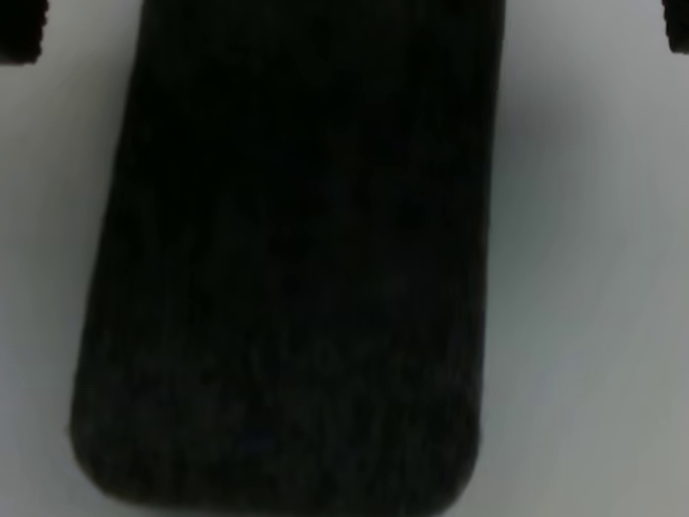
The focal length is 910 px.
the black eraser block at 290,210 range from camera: 4.7 inches
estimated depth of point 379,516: 4.3 inches
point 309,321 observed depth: 4.5 inches
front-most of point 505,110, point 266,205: point 266,205
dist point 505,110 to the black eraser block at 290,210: 1.7 inches
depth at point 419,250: 4.6 inches
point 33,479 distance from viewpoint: 4.9 inches
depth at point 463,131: 4.9 inches
